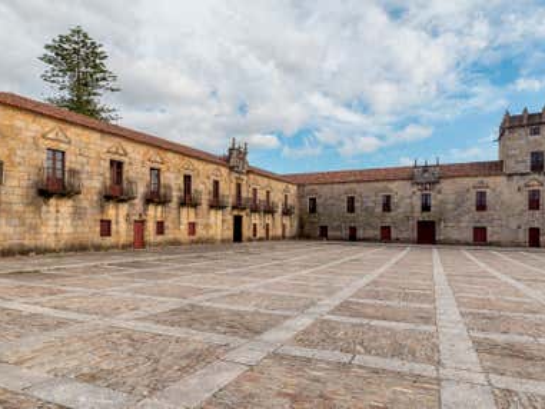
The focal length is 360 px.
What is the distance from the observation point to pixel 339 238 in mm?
35254

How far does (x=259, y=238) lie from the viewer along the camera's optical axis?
30738 mm

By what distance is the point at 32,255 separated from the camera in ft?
44.7

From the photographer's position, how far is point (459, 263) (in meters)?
15.6

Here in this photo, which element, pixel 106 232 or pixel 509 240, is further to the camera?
pixel 509 240

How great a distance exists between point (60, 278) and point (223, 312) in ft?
18.7

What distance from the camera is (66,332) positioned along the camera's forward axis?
14.8 feet

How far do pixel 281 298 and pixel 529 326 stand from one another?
4.02 metres

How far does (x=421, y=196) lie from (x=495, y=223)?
584 cm

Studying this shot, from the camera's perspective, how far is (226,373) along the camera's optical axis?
345 cm

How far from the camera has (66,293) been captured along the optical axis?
6.97 metres

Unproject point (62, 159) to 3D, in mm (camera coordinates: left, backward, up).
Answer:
(9300, -15049, 1977)

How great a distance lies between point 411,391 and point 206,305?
395cm

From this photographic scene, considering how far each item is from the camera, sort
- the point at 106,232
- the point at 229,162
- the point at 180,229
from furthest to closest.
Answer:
1. the point at 229,162
2. the point at 180,229
3. the point at 106,232

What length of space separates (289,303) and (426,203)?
2866cm

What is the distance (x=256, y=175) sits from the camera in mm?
30848

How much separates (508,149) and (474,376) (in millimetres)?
31317

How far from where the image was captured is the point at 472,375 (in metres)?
3.66

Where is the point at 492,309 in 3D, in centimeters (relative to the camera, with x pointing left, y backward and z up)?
(-398, -678, -192)

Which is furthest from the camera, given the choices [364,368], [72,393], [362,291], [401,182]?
[401,182]

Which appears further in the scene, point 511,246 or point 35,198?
point 511,246

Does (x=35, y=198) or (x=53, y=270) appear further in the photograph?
(x=35, y=198)

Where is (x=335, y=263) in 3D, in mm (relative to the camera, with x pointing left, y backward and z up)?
(-2427, -14283, -2356)
